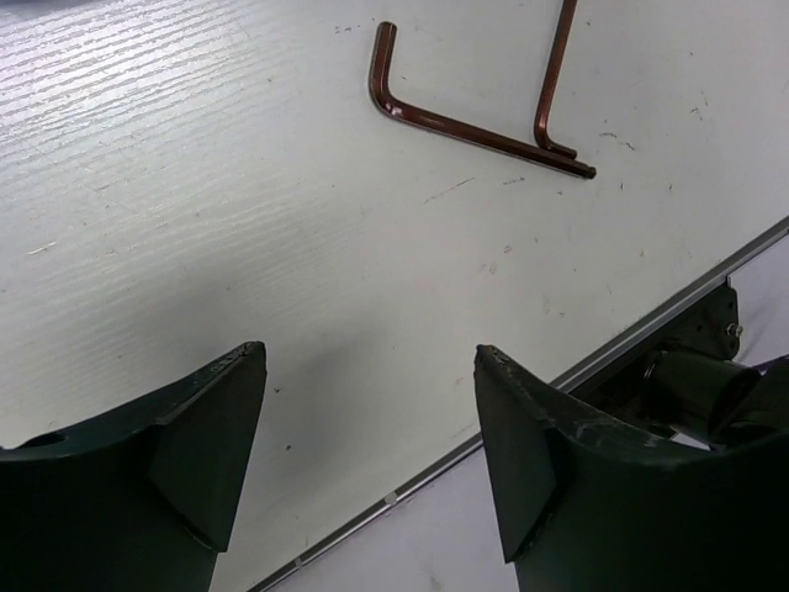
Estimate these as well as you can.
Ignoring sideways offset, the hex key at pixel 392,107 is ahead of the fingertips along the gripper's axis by 14.0 cm.
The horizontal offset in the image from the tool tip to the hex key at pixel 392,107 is 0.8 cm to the right.
